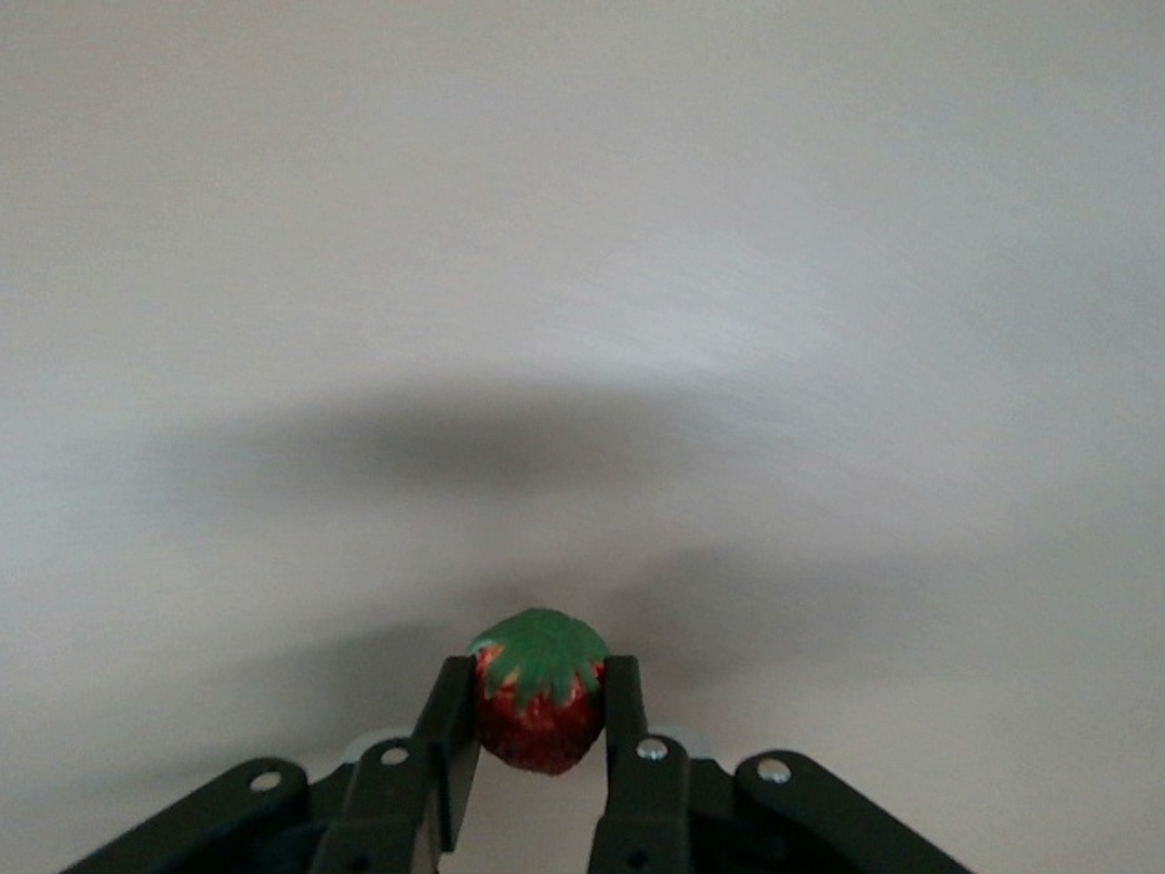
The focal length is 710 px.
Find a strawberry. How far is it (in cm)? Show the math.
Position in the image: (537, 692)
Endpoints: (528, 769), (542, 609)
Size in pixels = √((542 − 528)² + (769 − 609)²) = 161 px
True size ≈ 3.2 cm
Depth = focal length × true size / size in pixels = 710 × 3.2 / 161 = 14.1 cm
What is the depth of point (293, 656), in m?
0.19
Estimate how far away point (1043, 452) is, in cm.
17.8
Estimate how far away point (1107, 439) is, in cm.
17.8
